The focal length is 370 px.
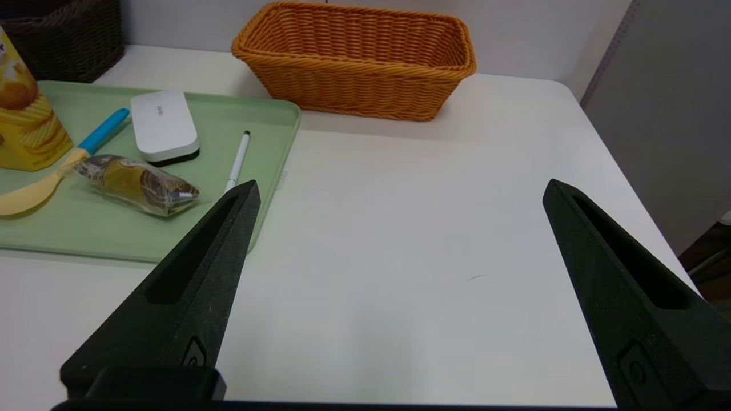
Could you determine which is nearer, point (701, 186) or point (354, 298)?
point (354, 298)

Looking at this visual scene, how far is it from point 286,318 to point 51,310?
0.597 feet

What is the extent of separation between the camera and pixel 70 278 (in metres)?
0.305

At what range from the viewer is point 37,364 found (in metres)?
0.257

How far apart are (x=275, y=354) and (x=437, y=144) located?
1.008ft

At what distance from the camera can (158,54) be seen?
60.5cm

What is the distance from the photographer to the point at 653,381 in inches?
2.69

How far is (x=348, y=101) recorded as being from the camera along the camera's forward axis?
47.9 cm

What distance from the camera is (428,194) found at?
1.306 ft

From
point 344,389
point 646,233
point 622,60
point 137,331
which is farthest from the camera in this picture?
point 622,60

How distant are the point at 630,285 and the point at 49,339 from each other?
357 millimetres

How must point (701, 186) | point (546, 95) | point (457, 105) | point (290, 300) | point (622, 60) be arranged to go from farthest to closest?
point (701, 186), point (622, 60), point (546, 95), point (457, 105), point (290, 300)

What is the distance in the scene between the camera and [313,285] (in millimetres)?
313

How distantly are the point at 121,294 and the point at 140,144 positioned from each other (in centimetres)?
17.0

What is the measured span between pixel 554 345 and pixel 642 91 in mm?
633

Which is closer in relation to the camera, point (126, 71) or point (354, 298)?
point (354, 298)

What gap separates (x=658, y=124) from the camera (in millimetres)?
714

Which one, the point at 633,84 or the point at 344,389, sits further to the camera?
the point at 633,84

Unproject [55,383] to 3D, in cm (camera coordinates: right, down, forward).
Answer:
(-21.2, 11.9, 24.9)

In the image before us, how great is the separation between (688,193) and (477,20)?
24.21 inches

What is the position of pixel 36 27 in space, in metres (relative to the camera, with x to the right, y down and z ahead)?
(-0.383, -0.208, 0.424)

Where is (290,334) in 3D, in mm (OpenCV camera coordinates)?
(-59, 96, 282)

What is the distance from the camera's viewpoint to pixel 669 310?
0.232ft
